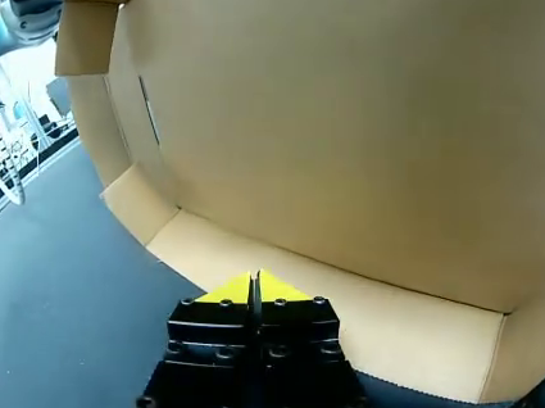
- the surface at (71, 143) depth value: 947 mm
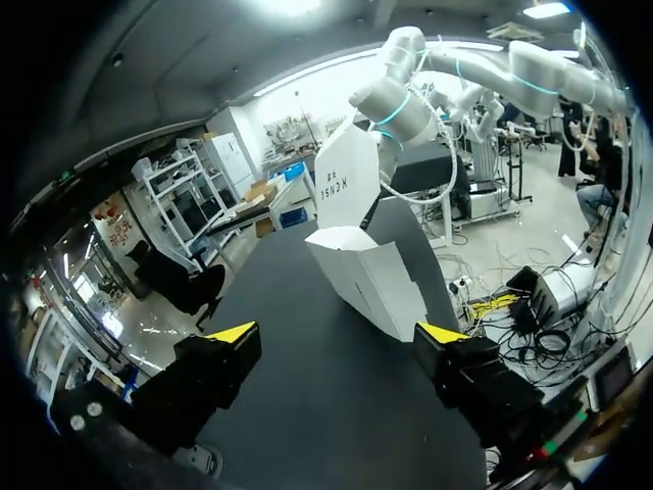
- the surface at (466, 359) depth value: 63 mm
